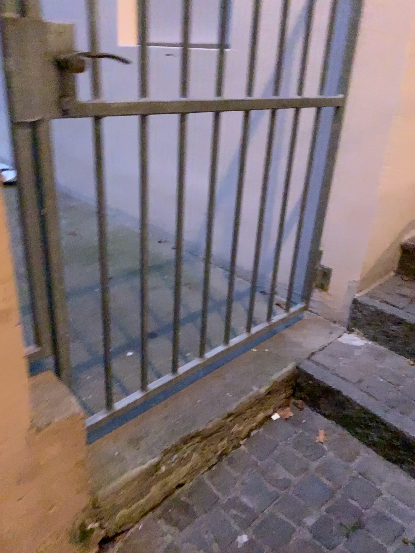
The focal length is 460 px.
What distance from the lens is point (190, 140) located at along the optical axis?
6.69ft

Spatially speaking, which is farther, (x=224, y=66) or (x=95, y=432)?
(x=224, y=66)

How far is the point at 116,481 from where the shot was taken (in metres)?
1.22

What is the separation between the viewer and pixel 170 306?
1.63 meters

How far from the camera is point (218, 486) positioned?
1.42 metres

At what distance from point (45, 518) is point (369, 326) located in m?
1.36

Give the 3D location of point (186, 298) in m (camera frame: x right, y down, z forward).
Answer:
(-0.08, 0.11, 1.78)

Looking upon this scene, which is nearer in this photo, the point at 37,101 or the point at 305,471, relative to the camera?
the point at 37,101

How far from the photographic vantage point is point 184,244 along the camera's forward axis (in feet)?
6.27

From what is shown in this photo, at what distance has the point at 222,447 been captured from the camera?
1.52 m

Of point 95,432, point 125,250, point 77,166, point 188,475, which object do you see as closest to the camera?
point 95,432

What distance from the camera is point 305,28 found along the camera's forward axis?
1.70 m

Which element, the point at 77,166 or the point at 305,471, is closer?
the point at 305,471

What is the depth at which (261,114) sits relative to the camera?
2004 mm

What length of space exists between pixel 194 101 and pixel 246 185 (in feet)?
2.57

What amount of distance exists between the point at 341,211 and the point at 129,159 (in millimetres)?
1383

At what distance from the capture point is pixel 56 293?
41.8 inches

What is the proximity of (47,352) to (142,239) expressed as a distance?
0.35m

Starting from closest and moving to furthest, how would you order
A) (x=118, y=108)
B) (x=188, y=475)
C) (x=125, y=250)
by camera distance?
1. (x=118, y=108)
2. (x=188, y=475)
3. (x=125, y=250)

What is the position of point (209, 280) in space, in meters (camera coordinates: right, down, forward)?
(0.01, 0.04, 1.95)

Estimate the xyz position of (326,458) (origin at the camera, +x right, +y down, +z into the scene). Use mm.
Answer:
(396, 620, 1522)

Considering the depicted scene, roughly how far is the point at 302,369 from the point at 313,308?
1.29 feet

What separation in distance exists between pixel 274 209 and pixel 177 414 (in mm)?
925
